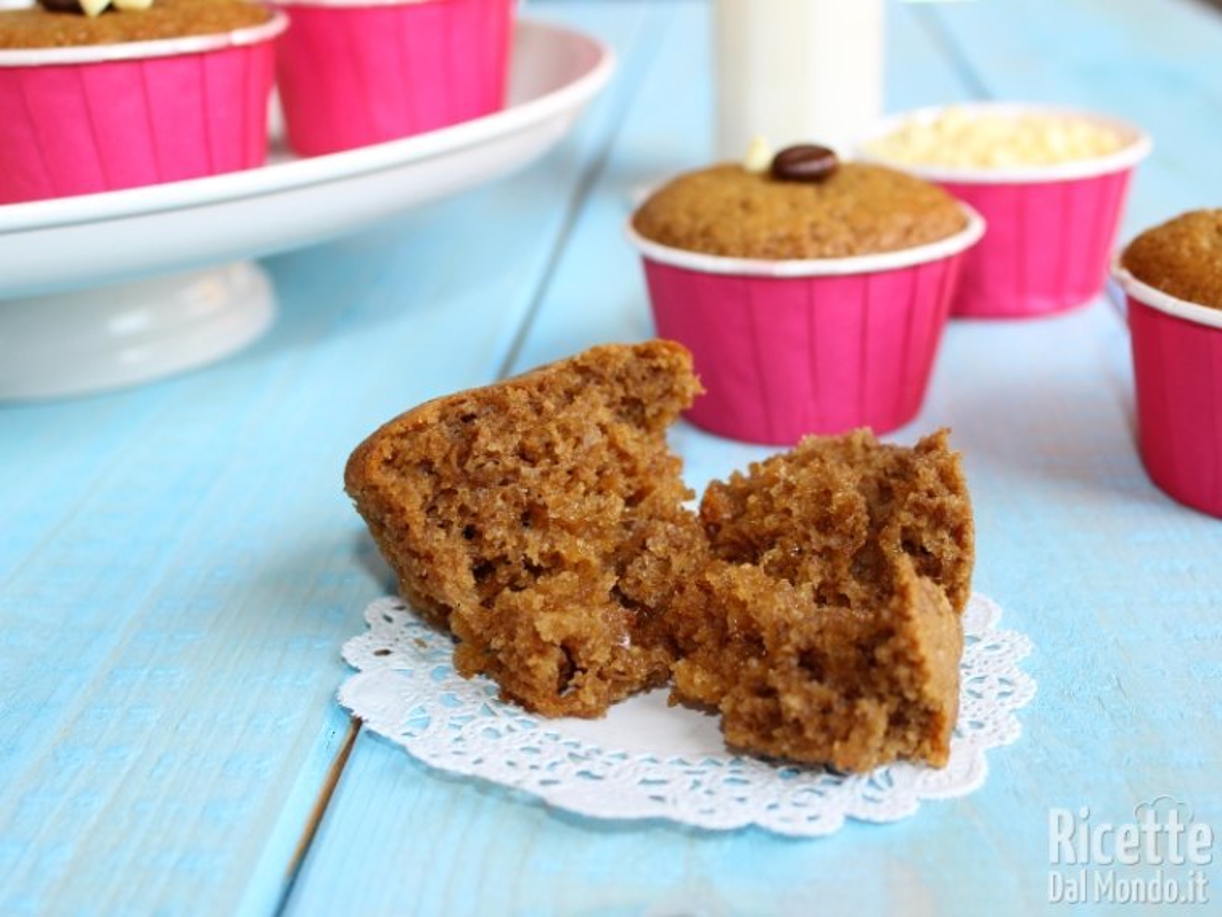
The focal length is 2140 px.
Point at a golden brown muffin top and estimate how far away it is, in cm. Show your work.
Position in the image: (799, 214)
Endpoints: (632, 217), (963, 214)
Span in the image = sqrt((963 - 632)**2 + (217 - 214)**2) = 331 px
Physical span ~ 6.1 cm
Distance from the camera = focal length * physical span / span in the image = 2140 * 6.1 / 331 = 39.4 cm
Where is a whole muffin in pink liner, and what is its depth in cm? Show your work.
Position in the image: (804, 293)
Endpoints: (647, 280), (949, 303)
Span in the image = sqrt((949 - 647)**2 + (303 - 280)**2) = 303 px
Physical span ~ 5.6 cm
Distance from the camera = focal length * physical span / span in the image = 2140 * 5.6 / 303 = 39.6 cm
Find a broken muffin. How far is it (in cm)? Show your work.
Position in the image: (544, 522)
Endpoints: (534, 370), (560, 715)
Span in the image = sqrt((560 - 534)**2 + (715 - 370)**2) = 346 px
Physical span ~ 5.3 cm
Distance from the camera = focal length * physical span / span in the image = 2140 * 5.3 / 346 = 32.8 cm
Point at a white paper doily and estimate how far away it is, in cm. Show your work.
Position in the image: (663, 739)
Endpoints: (340, 700), (1015, 739)
Span in the image = sqrt((1015 - 340)**2 + (739 - 700)**2) = 676 px
Physical span ~ 9.7 cm
Distance from the camera = focal length * physical span / span in the image = 2140 * 9.7 / 676 = 30.7 cm
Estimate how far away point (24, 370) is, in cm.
42.9
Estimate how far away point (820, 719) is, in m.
0.298
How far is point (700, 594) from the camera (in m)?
0.321
